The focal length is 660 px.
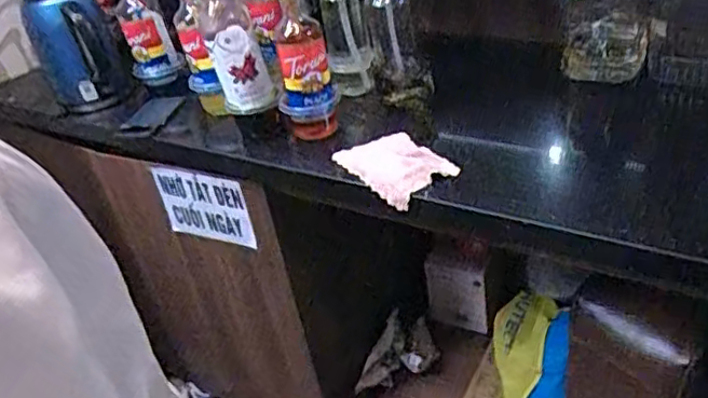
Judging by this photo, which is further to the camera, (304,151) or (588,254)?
(304,151)

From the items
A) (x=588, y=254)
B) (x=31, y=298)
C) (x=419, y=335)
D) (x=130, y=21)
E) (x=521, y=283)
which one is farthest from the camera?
(x=419, y=335)

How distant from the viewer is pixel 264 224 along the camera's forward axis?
1.210m

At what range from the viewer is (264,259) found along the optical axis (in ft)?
4.172

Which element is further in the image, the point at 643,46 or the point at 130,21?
the point at 130,21

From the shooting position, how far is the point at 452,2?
4.008ft

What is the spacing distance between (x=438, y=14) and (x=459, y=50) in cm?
8.9

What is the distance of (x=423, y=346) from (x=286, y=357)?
14.01 inches

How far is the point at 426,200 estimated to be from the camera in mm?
927

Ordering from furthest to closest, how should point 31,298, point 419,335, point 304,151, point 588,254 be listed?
point 419,335 → point 304,151 → point 588,254 → point 31,298

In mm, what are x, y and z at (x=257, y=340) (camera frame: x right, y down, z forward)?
(-202, 300, 1424)

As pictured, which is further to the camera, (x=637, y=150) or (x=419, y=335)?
(x=419, y=335)

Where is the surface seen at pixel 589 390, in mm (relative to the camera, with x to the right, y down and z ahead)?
(461, 376, 1253)

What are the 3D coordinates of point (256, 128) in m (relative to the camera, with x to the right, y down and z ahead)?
(-0.157, -0.114, 1.100)

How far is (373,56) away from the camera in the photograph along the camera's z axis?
1141 millimetres

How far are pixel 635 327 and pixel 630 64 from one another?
17.78 inches

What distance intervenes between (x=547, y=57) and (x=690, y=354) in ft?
1.833

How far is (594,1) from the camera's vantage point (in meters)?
1.085

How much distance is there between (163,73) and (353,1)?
1.348 ft

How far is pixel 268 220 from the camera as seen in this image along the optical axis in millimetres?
1205

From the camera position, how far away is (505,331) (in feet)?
4.490

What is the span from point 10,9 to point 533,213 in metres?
1.231

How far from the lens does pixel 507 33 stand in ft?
4.019
